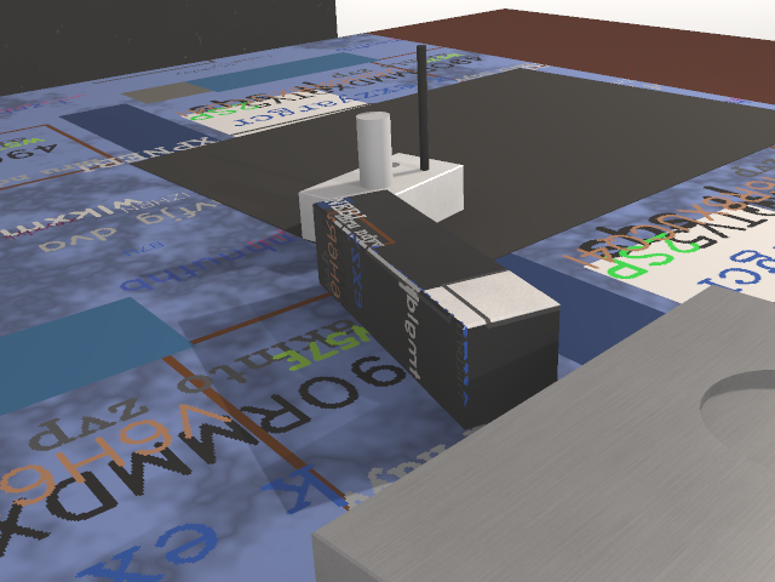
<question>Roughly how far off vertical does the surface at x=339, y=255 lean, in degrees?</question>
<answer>0°</answer>
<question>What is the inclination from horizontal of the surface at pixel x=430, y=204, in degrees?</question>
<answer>90°</answer>
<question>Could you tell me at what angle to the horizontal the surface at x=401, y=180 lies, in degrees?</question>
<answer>0°</answer>
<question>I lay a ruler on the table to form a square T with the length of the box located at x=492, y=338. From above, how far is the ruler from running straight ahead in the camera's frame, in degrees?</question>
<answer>66°</answer>
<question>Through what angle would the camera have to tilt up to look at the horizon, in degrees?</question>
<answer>25°</answer>
